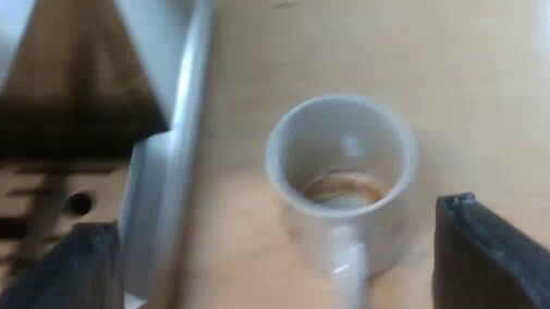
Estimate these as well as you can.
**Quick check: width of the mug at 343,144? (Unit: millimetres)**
about 79 millimetres

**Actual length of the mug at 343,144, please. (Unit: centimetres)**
about 11.6 centimetres

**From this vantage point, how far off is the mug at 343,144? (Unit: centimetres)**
about 42.8 centimetres

